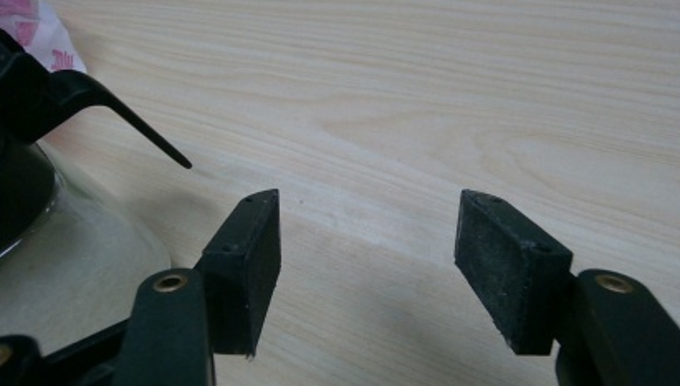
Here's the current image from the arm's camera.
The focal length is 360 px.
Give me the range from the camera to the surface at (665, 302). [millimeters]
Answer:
It's 121 millimeters away.
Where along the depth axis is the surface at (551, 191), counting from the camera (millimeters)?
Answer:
Approximately 149 millimeters.
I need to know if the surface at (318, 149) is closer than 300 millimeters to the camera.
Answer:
yes
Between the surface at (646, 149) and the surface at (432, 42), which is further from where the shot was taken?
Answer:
The surface at (432, 42) is the farther one.
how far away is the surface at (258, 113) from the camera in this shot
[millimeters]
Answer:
The surface at (258, 113) sits about 199 millimeters away.
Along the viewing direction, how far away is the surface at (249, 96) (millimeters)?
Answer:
I'd estimate 208 millimeters.
